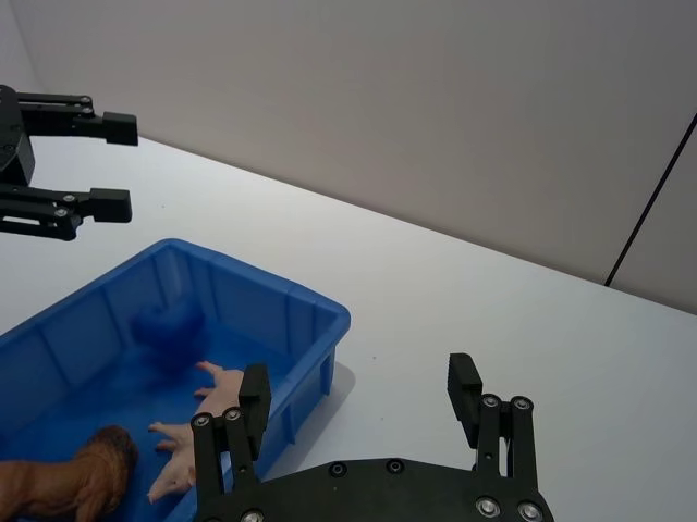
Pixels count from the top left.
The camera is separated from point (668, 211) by 38.3 cm.
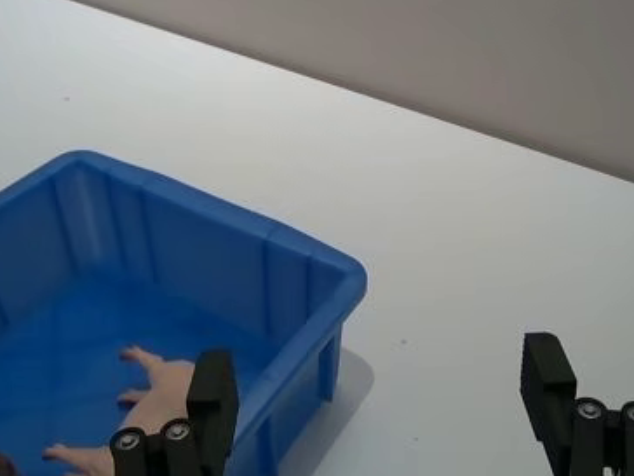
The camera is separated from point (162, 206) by 33.5 cm.
